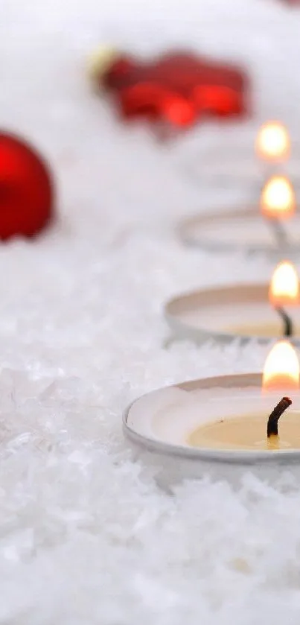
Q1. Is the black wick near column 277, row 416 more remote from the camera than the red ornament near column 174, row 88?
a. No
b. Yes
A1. a

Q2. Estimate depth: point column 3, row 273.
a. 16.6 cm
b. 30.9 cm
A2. b

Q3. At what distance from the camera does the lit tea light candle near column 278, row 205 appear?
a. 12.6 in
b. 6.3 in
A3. a

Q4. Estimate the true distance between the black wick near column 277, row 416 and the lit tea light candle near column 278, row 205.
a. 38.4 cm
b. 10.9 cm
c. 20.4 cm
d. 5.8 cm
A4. b

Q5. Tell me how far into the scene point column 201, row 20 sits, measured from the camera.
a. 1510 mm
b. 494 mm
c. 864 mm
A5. b

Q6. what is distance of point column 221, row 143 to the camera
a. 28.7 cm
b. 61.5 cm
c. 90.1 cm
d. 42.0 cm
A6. d

